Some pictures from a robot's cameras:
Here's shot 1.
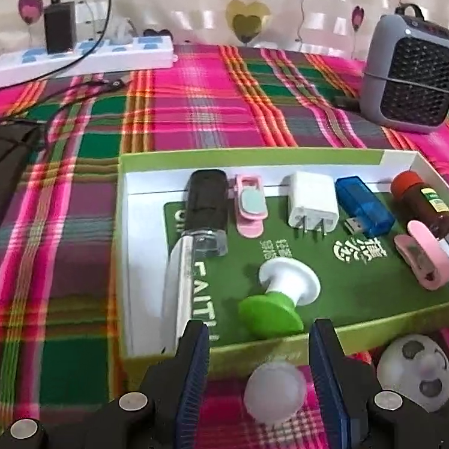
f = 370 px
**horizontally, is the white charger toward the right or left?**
Right

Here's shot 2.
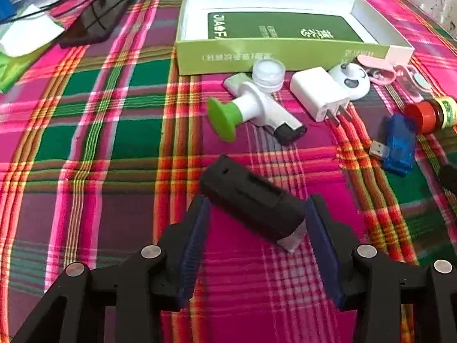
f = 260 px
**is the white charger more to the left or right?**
Right

